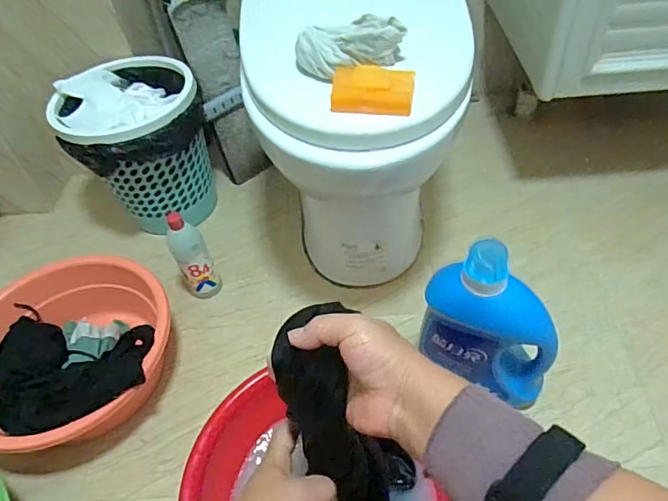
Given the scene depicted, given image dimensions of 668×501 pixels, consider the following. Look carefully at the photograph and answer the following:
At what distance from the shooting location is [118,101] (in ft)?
3.141

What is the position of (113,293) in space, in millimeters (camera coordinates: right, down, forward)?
(-425, 83, 982)

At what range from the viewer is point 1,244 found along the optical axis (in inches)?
43.03

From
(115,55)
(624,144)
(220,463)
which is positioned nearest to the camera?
(220,463)

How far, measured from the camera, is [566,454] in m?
0.272

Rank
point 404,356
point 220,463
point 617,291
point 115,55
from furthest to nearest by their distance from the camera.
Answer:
point 115,55, point 617,291, point 220,463, point 404,356

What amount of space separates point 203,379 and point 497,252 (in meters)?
0.545

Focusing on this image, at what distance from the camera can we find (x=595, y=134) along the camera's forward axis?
1143 millimetres

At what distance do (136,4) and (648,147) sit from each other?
1136 mm

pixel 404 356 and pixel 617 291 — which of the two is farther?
pixel 617 291

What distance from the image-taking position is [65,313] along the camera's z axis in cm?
93.6

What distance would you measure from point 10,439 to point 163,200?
0.477 m

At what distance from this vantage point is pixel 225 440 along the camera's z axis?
68.0cm

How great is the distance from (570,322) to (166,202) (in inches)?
30.97

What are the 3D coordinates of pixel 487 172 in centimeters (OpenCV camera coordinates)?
(34.0, -17.2, 110.1)

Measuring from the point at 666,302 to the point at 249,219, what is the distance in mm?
812

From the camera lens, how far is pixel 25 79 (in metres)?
1.061

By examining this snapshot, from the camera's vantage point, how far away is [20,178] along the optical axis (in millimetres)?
1085

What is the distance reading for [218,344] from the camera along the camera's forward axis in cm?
91.5

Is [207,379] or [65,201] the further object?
[65,201]

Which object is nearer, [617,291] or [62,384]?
[62,384]

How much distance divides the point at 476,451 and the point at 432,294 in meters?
0.421

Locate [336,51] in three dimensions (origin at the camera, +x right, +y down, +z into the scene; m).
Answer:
(0.004, -0.253, 0.643)
